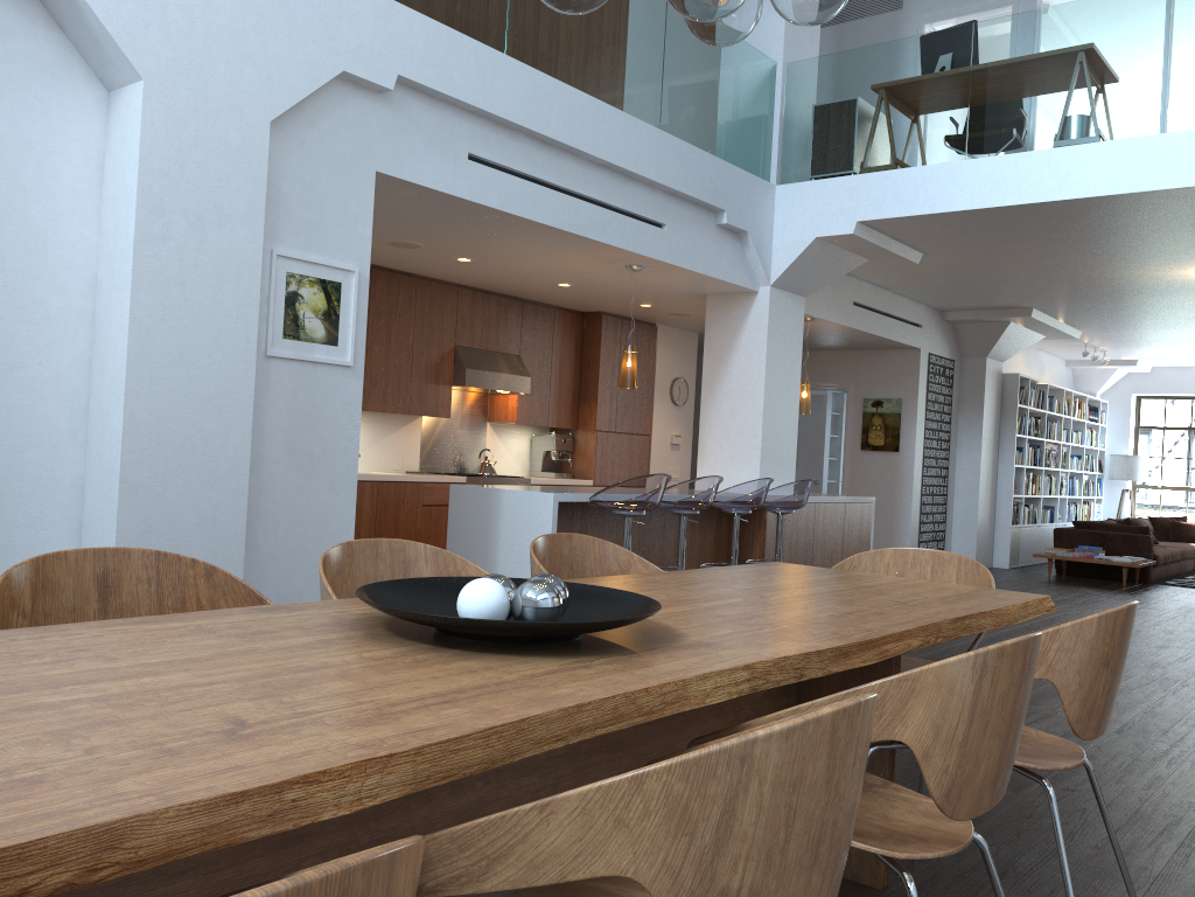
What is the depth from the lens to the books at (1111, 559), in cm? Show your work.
Edge pixels: (1093, 559), (1133, 559)
Real size parallel to the image plane ~ 43.7 cm
Size in pixels = 1133 - 1093 = 40 px
Focal length ~ 1030 px
Depth = focal length * real size / size in pixels = 1030 * 43.7 / 40 = 1125.3 cm
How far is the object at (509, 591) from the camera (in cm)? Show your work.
Edge pixels: (489, 573), (516, 617)
Real size parallel to the image plane ~ 10.1 cm
Size in pixels = sqrt((516 - 489)**2 + (617 - 573)**2) = 52 px
Depth = focal length * real size / size in pixels = 1030 * 10.1 / 52 = 200.1 cm
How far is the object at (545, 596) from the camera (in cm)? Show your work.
Edge pixels: (545, 572), (545, 620)
Real size parallel to the image plane ~ 9.4 cm
Size in pixels = 620 - 572 = 48 px
Depth = focal length * real size / size in pixels = 1030 * 9.4 / 48 = 201.7 cm
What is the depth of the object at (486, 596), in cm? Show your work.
Edge pixels: (456, 601), (509, 600)
Real size parallel to the image plane ~ 10.0 cm
Size in pixels = sqrt((509 - 456)**2 + (601 - 600)**2) = 53 px
Depth = focal length * real size / size in pixels = 1030 * 10.0 / 53 = 194.3 cm
